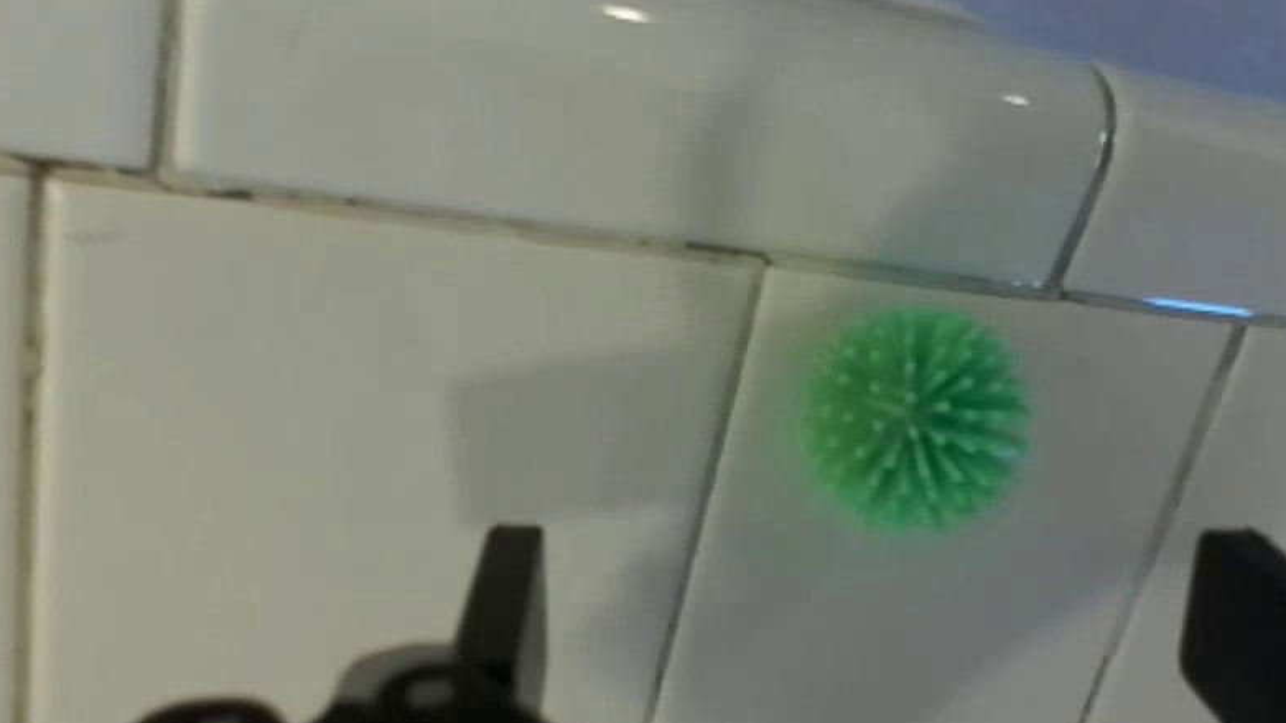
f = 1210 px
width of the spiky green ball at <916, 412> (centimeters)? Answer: 3.6 cm
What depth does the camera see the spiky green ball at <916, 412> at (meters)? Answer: 0.194 m
